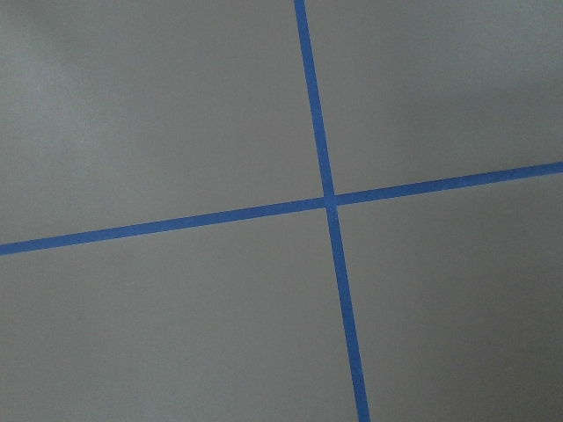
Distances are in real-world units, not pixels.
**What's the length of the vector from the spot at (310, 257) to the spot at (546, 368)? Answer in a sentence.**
I'd say 222mm.

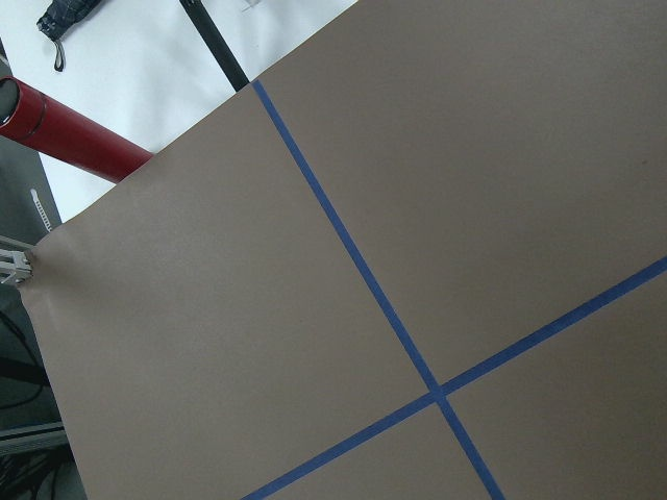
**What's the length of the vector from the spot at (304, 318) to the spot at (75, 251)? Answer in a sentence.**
I'd say 324mm.

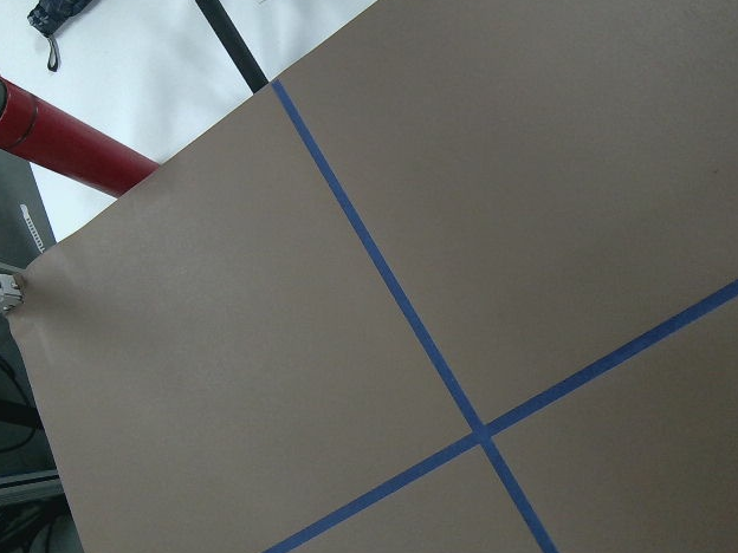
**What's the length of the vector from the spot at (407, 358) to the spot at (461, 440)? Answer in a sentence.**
I'd say 79mm.

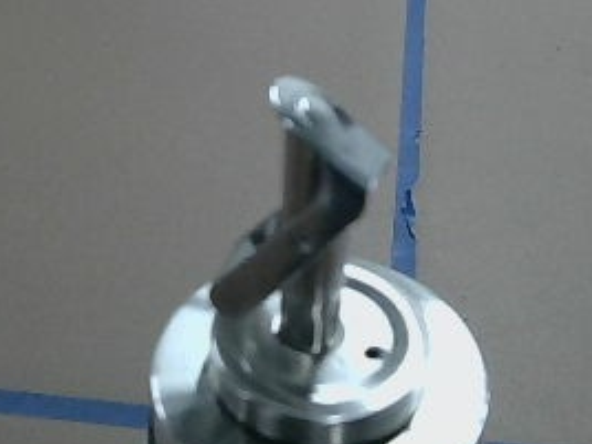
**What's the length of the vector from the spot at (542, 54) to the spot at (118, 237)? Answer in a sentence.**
I'd say 252mm.

